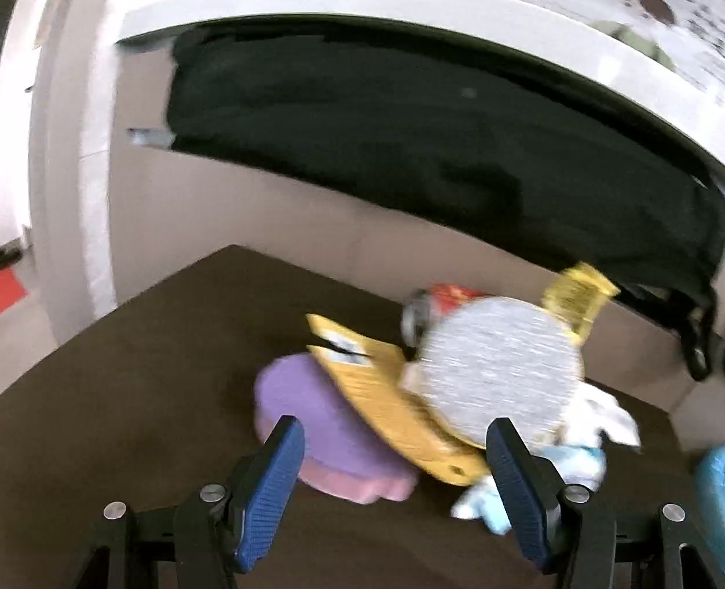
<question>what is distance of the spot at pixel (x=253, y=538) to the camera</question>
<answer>6.5 cm.</answer>
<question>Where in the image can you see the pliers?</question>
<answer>Pliers not visible.</answer>
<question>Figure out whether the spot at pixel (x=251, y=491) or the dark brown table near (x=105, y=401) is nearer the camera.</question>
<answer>The spot at pixel (x=251, y=491).</answer>
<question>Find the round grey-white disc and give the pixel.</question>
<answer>(x=501, y=377)</answer>
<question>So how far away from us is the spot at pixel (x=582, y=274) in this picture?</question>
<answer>26.7 cm.</answer>
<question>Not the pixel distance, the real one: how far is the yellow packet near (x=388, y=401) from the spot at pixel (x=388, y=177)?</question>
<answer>20.7 cm.</answer>
